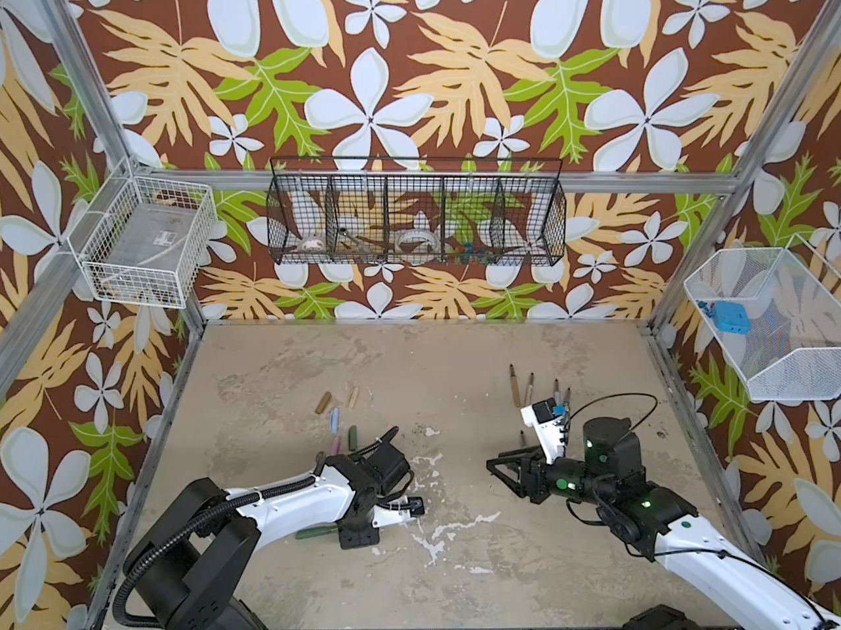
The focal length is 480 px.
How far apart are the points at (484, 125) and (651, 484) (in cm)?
67.0
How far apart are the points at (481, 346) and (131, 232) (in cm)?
78.4
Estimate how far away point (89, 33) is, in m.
0.765
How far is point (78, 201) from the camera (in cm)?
80.8
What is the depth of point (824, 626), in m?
0.438
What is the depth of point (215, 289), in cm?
118.7
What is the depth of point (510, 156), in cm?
92.6
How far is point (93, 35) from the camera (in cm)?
76.9
